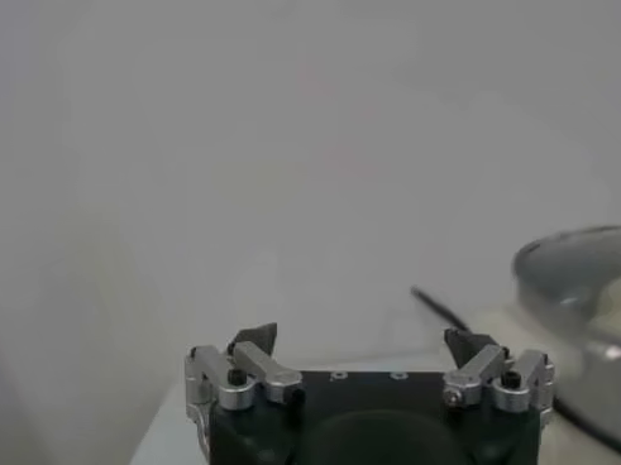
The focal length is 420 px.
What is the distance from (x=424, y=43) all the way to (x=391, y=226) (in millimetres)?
237

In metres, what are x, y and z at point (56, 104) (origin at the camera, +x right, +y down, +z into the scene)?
(-0.316, -0.160, 0.539)

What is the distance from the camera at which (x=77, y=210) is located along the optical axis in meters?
0.571

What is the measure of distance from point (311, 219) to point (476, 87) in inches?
10.74

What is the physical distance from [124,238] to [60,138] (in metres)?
0.147

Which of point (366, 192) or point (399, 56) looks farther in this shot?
point (366, 192)

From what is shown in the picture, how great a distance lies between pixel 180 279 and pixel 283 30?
35.5 cm

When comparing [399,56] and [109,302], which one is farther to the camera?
[109,302]

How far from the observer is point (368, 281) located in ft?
1.945

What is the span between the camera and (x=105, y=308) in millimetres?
604

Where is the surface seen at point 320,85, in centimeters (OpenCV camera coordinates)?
(1.4, -18.5, 52.5)

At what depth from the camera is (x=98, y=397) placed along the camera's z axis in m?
0.638

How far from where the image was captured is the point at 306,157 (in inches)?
21.67

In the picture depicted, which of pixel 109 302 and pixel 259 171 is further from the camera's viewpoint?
pixel 109 302

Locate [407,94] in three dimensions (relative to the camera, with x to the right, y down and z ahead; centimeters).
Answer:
(12.5, -17.6, 52.3)

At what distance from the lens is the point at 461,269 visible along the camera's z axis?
58.7 cm

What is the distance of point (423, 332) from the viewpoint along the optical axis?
61.2 cm

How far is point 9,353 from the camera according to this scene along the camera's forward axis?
0.621m

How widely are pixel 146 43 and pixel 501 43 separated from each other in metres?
0.436

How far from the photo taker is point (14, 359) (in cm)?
62.3

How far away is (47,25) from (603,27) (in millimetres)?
675
